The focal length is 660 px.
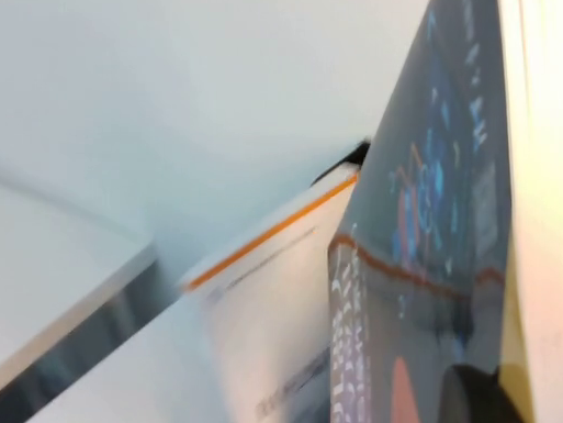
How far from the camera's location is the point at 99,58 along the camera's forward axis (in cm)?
83.6

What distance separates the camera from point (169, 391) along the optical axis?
769mm

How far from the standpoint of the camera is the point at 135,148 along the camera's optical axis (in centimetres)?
89.1

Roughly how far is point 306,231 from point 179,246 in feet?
1.451

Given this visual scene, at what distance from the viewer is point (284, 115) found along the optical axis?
2.221 ft

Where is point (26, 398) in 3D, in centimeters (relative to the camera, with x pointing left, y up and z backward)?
(35.8, -26.3, -93.4)

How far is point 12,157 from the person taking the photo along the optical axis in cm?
114.5

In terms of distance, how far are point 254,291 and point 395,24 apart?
0.242m

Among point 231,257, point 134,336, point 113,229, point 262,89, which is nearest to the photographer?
point 231,257

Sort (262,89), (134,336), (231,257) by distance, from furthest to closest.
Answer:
1. (134,336)
2. (262,89)
3. (231,257)

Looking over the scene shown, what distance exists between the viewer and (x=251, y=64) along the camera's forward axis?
2.198 ft

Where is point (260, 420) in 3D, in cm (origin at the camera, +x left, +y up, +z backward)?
(1.8, -17.6, -55.8)

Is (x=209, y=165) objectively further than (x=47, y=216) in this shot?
No

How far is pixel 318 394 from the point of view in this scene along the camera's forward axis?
60.1cm

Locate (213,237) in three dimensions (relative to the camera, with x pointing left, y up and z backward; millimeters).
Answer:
(91, -35, -884)

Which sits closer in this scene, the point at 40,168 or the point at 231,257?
the point at 231,257

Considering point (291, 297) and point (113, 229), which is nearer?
point (291, 297)

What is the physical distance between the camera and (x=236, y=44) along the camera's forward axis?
0.670 m

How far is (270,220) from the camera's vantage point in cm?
53.5

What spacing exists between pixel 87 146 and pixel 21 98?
14.3cm

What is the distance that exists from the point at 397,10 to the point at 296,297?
0.244 m

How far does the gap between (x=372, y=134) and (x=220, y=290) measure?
21.7 cm

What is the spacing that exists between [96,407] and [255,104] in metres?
0.390
